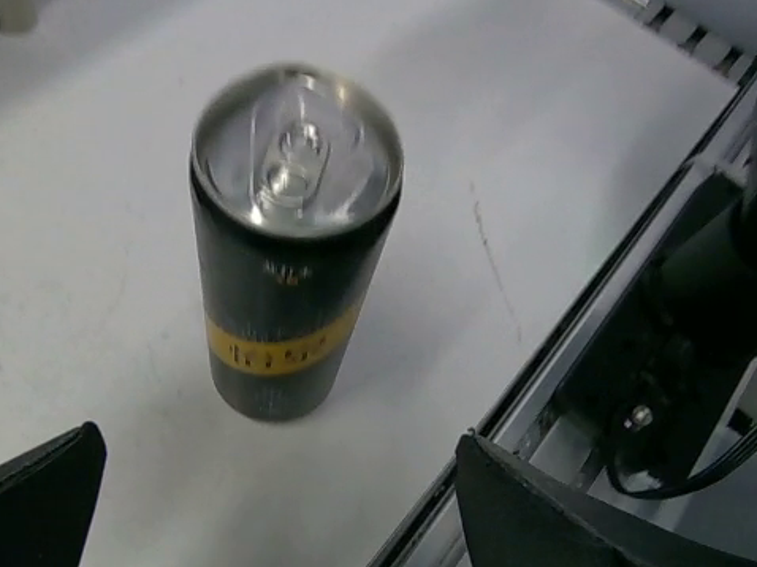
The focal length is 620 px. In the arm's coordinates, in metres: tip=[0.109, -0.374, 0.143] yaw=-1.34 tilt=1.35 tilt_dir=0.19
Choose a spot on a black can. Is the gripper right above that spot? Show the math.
Black can: at (295, 149)
Where the gripper would land: (239, 543)
Offset right in the image ≈ 0.000 m
Offset up in the image ≈ 0.068 m
Image right, in the arm's axes = (cos(yaw), sin(yaw)) = (cos(-1.34), sin(-1.34)) = (0.229, -0.973)
Image up, in the arm's axes = (-sin(yaw), cos(yaw)) = (0.973, 0.229)
Move = offset right × image right + offset up × image up = 0.000 × (0.229, -0.973) + 0.068 × (0.973, 0.229) = (0.066, 0.016) m
Goal = tip + move = (0.109, -0.374) + (0.066, 0.016) = (0.175, -0.358) m
Length of the move = √(0.066² + 0.016²) = 0.068 m
Lined up (within 0.02 m)? 0.068 ≥ 0.02, so no
